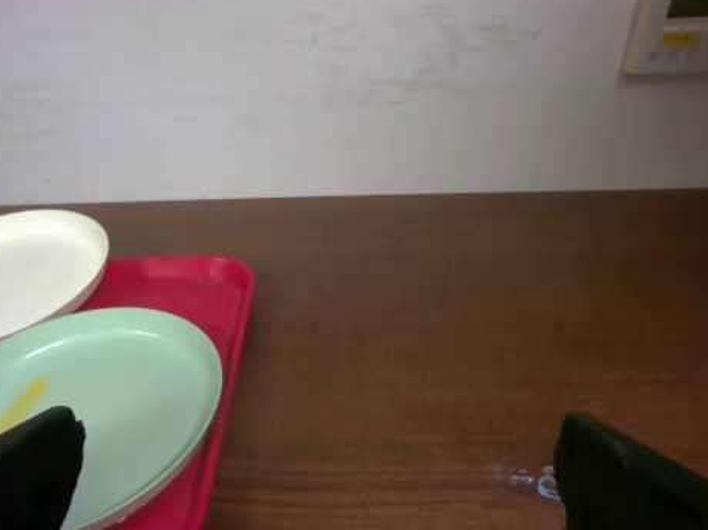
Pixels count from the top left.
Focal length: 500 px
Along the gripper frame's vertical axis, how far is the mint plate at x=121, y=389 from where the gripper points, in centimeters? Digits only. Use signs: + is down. 15.4
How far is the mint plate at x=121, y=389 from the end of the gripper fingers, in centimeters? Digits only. 28.2
